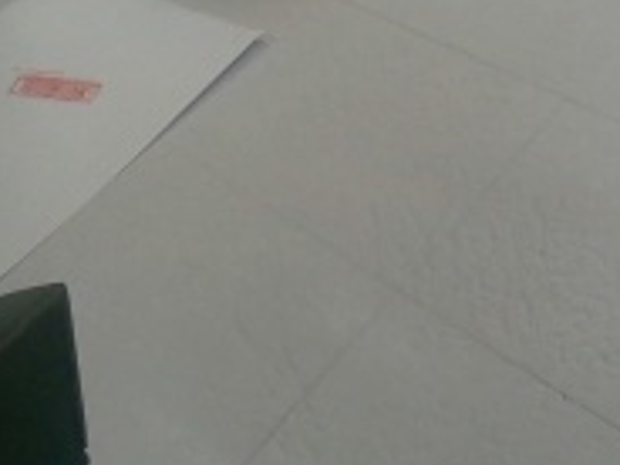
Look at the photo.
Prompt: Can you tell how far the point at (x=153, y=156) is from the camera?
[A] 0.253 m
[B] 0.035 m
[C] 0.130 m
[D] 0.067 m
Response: A

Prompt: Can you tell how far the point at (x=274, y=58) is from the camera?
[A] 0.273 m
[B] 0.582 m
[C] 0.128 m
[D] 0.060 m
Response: A

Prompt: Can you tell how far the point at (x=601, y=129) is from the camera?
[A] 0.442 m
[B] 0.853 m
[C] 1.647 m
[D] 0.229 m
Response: D

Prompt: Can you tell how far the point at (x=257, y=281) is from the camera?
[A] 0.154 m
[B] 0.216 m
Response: B

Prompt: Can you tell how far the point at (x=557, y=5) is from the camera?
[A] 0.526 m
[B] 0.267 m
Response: B

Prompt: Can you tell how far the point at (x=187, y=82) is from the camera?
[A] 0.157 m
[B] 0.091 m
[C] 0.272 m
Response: C

